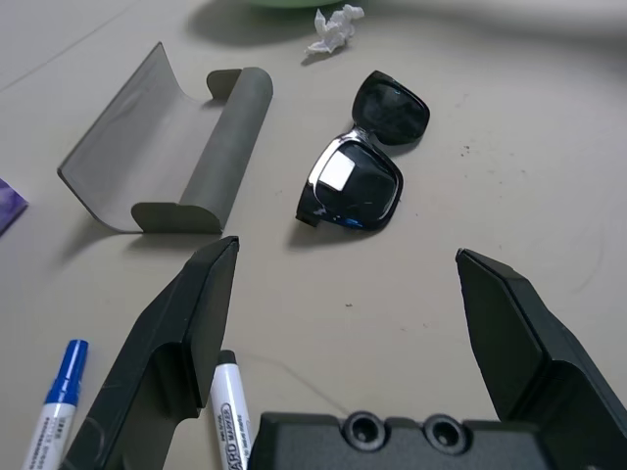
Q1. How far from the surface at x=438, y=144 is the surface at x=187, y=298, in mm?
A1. 228 millimetres

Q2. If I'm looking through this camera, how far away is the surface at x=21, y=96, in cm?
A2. 40.7 centimetres

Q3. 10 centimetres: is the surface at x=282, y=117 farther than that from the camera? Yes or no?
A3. Yes

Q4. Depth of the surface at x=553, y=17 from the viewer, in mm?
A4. 340 millimetres

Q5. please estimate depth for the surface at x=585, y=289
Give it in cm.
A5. 19.0 centimetres

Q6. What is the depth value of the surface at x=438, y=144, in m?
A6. 0.268 metres

